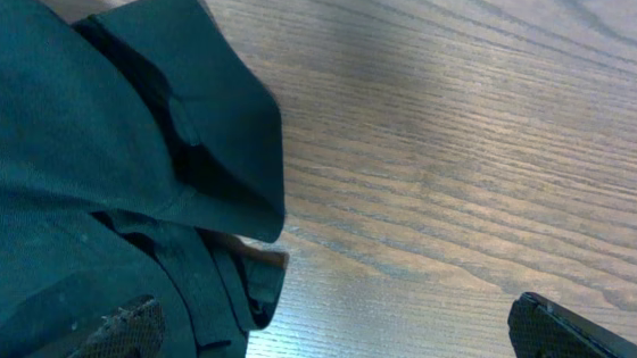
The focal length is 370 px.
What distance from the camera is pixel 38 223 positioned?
20.7 cm

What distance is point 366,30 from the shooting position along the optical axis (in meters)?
0.287

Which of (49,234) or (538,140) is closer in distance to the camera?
(49,234)

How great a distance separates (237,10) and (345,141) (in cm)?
13.0

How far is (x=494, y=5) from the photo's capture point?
0.296 m

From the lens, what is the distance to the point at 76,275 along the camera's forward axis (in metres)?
0.228

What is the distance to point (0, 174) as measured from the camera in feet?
0.635

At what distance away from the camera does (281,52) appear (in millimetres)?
280

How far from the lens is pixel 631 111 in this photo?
28.7cm

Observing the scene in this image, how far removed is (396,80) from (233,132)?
0.420ft

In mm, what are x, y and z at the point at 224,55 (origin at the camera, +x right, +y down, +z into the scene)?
(-68, -90, 273)

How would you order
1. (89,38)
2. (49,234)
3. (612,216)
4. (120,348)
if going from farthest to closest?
(612,216), (89,38), (49,234), (120,348)

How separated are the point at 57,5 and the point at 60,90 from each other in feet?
0.386

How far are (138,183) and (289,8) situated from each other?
0.174 metres

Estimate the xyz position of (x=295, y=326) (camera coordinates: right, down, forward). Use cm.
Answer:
(-1.5, 10.0, 24.9)

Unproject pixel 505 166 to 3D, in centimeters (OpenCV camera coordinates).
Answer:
(14.3, -1.0, 27.4)

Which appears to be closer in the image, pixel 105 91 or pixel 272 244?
pixel 105 91

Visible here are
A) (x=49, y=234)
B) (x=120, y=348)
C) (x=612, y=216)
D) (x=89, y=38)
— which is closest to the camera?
(x=120, y=348)

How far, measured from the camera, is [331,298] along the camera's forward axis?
0.253 m

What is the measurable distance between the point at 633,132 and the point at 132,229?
1.229 feet

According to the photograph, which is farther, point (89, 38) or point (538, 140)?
point (538, 140)

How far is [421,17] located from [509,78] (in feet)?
0.280

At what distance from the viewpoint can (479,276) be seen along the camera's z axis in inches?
10.23
